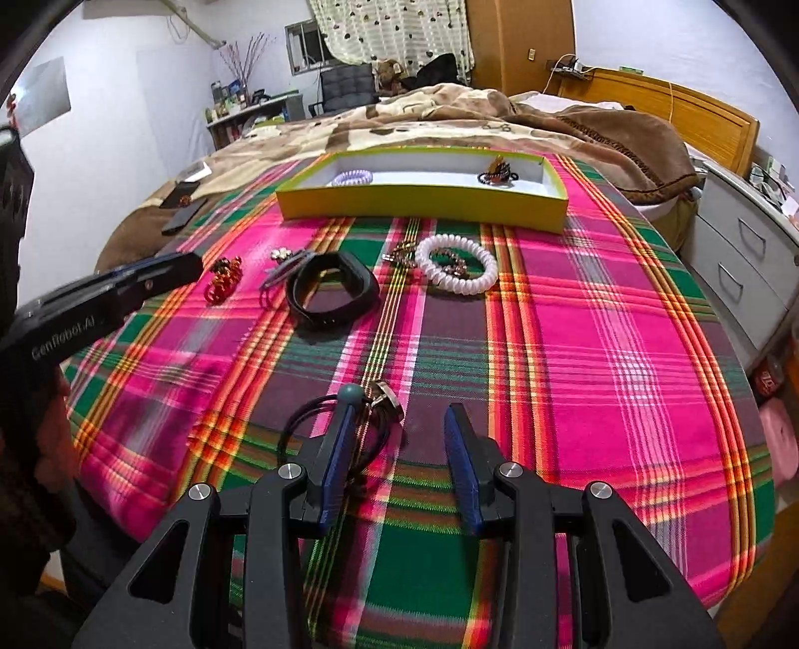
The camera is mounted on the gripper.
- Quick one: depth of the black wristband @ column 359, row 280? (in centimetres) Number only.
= 18.4
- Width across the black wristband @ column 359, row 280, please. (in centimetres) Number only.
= 5.3
